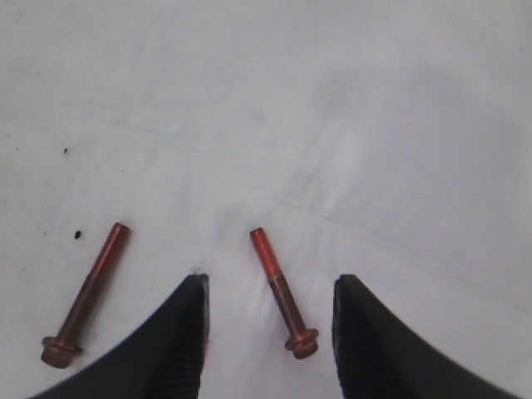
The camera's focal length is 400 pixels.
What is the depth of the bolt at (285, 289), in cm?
22.2
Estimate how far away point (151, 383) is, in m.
0.06
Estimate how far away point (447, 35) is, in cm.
27.6
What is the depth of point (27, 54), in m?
0.22
